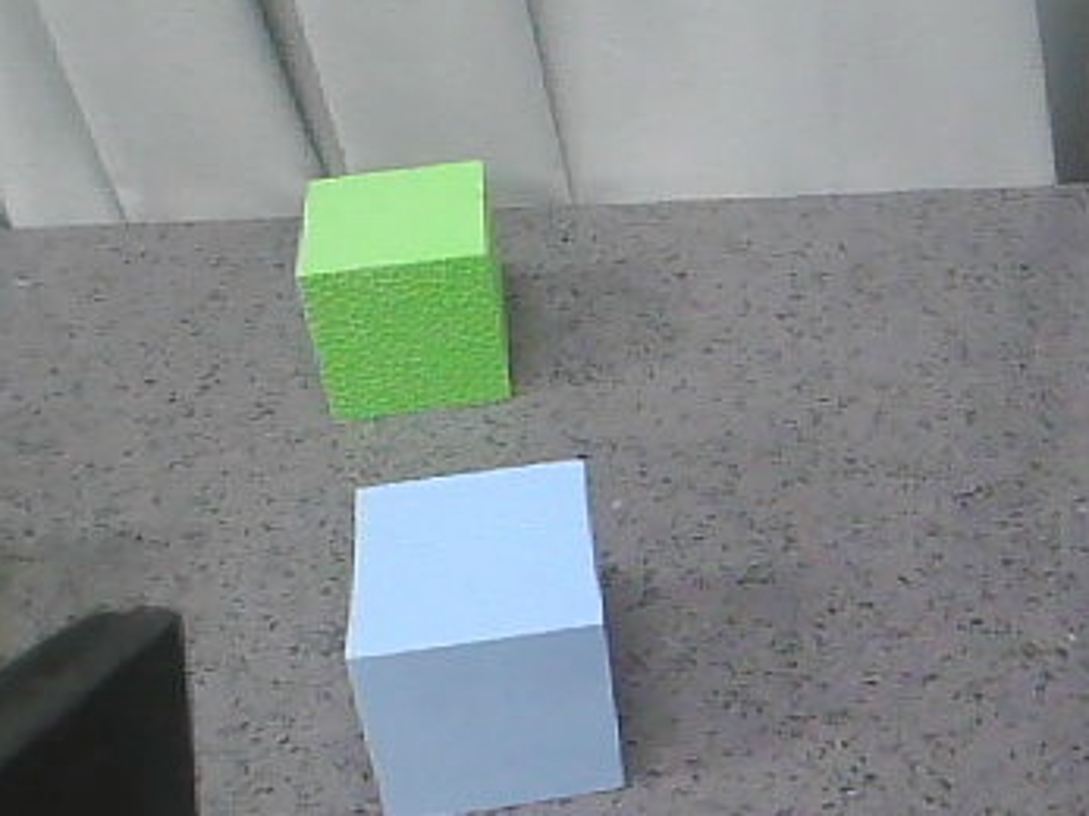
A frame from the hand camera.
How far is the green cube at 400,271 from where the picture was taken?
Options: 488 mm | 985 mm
488 mm
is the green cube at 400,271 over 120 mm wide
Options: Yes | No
No
